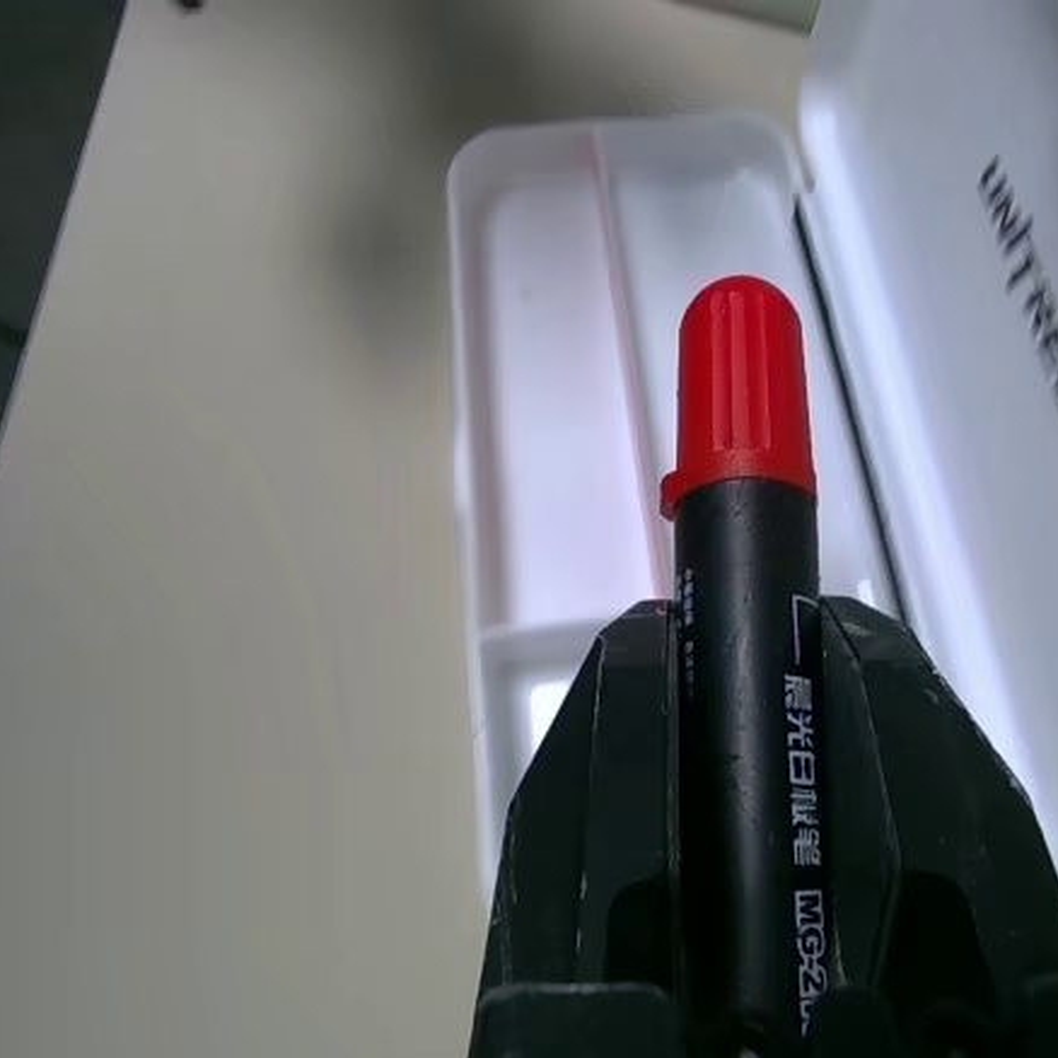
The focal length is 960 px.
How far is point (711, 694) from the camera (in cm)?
10.4
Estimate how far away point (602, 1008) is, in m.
0.061
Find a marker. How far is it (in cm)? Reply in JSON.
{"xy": [747, 607], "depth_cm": 10.8}
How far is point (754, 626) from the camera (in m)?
0.107
